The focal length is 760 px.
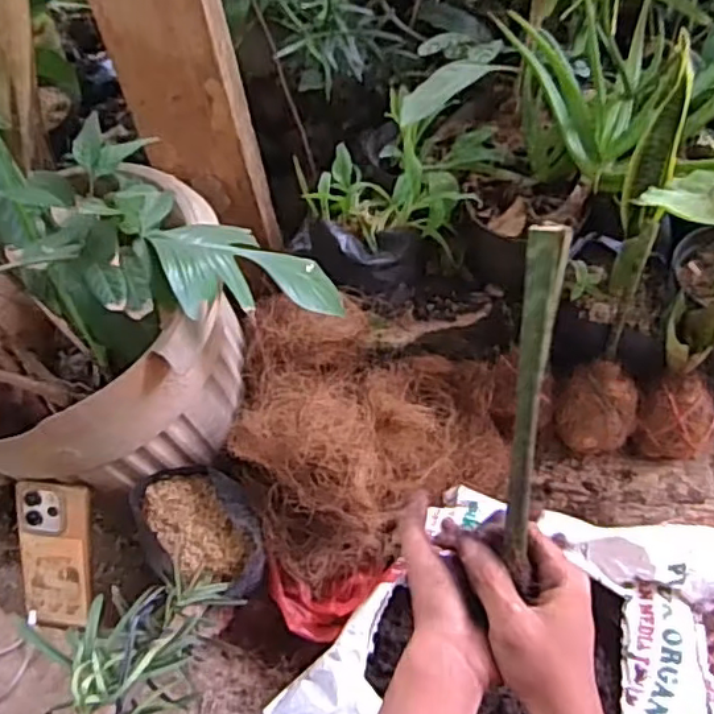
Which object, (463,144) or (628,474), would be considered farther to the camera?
(463,144)

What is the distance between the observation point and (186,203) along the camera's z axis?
762mm

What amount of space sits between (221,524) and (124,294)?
265 mm

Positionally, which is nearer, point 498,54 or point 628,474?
point 628,474

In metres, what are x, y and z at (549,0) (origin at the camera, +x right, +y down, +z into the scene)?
(0.226, -0.415, 0.923)

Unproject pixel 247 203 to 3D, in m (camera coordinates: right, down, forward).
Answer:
(-0.130, -0.180, 0.913)

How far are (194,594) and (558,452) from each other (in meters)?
0.45

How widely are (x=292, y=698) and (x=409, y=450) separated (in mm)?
273

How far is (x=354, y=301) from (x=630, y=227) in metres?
0.30

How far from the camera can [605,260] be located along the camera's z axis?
85.8 cm

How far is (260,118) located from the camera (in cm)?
122.8

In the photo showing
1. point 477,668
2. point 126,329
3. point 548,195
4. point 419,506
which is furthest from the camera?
point 548,195

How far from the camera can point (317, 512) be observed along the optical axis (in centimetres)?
71.8

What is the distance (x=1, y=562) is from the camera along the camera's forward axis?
0.89m

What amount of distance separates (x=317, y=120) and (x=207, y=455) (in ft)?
2.21

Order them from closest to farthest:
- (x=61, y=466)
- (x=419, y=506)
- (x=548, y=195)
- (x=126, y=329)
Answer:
1. (x=419, y=506)
2. (x=61, y=466)
3. (x=126, y=329)
4. (x=548, y=195)

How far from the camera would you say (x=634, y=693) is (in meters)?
0.71

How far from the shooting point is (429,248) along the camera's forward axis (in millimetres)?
968

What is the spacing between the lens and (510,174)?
0.94m

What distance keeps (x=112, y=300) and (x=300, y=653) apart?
40.7 cm

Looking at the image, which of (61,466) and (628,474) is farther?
(628,474)

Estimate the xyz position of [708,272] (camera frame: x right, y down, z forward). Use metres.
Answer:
(0.392, -0.092, 0.857)

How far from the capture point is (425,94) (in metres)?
0.86
